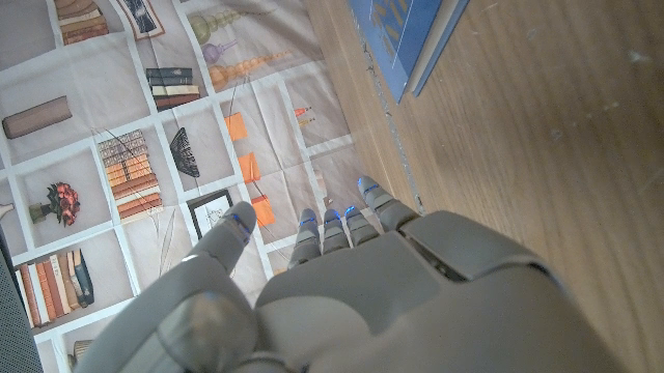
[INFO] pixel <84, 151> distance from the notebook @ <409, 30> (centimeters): 72.4
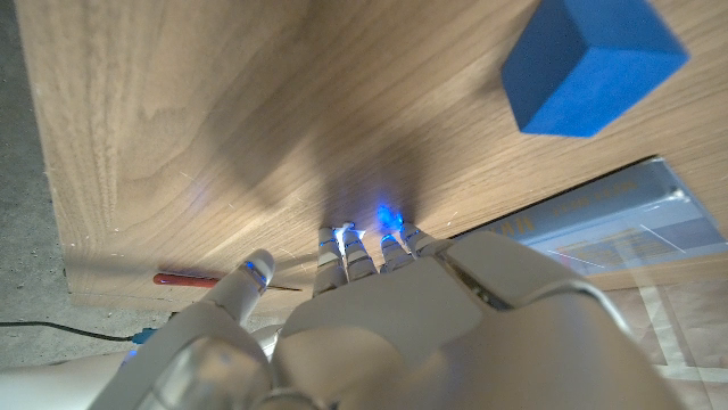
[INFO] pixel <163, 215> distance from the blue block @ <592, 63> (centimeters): 20.1
